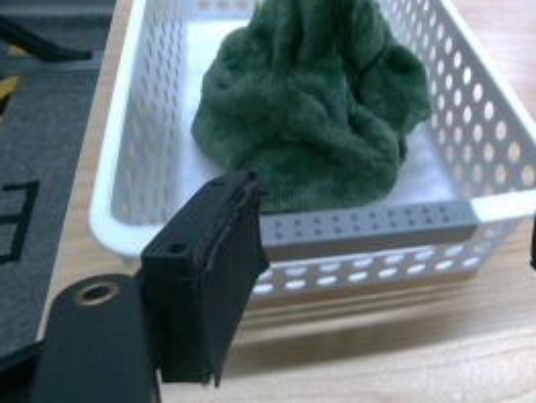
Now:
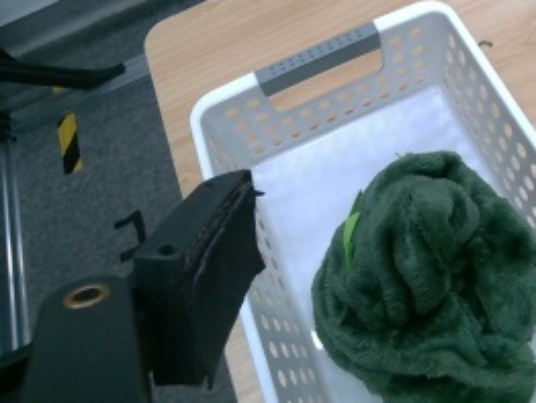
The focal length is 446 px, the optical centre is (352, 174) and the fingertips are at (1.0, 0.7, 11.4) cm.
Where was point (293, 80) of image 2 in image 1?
out of view
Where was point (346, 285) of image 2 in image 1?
[242, 33]
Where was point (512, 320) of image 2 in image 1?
[387, 116]
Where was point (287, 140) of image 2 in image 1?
[231, 8]
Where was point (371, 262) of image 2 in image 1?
[274, 10]
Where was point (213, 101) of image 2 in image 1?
out of view
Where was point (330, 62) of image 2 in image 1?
out of view
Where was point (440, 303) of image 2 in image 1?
[324, 53]
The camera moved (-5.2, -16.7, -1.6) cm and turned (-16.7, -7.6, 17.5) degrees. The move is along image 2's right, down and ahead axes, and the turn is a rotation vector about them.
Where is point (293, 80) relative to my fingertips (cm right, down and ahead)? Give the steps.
Match in image 1: out of view, so can't triangulate
Depth: about 27.6 cm
Right of the camera = (x - centre x) * depth / focal length = (293 - 352) * 27.6 / 446 = -3.7 cm
Down from the camera = (y - centre y) * depth / focal length = (80 - 174) * 27.6 / 446 = -5.8 cm
From the fingertips = (right, down, depth) - fingertips = (-3.7, -5.8, 27.6) - (1.0, 0.7, 11.4) = (-4.7, -6.5, 16.2) cm
Would the fingertips close on that exact spot? no
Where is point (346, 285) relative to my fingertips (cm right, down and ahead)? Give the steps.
Match in image 1: (242, 33)
Lens distortion: small
Corrected for the turn = (242, 33) rotated by (16.7, 7.6, -17.5) degrees = (230, -82)
Disparity in y = -82 - 285 = -367 px
Pixels from centre = -82 - 174 = -256 px
Depth = (focal length * move down - pixels from centre * move ahead) / disparity = (446 * (-16.7) - (-256) * (-1.6)) / (-367) = (-7448.2 - 409.6) / (-367) = -7857.8 / (-367) = 21.4 cm
Right of the camera = (x - centre x) * depth / focal length = (346 - 352) * 21.4 / 446 = -0.3 cm
Down from the camera = (y - centre y) * depth / focal length = (285 - 174) * 21.4 / 446 = 5.3 cm
From the fingertips = (right, down, depth) - fingertips = (-0.3, 5.3, 21.4) - (1.0, 0.7, 11.4) = (-1.3, 4.6, 10.0) cm
Would the fingertips close on that exact spot? no
